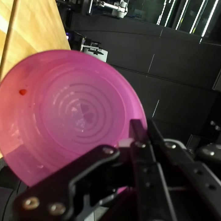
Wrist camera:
Along the camera's viewing axis, the spot at column 125, row 96 is 18.0 centimetres out.
In terms of distance to the camera, between the purple bowl at column 77, row 113 and the spot at column 174, row 90 the larger belongs to the spot at column 174, row 90.
The scene depth at the spot at column 162, row 211 is 7.2 centimetres.
